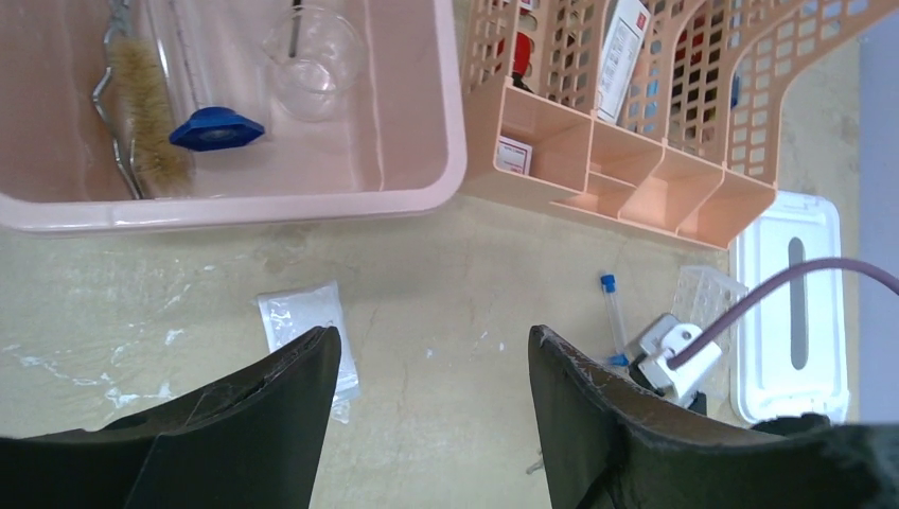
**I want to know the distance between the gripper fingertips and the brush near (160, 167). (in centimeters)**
25.3 cm

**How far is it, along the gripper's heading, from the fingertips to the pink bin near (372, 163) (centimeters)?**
20.8 cm

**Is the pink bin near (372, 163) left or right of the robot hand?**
left

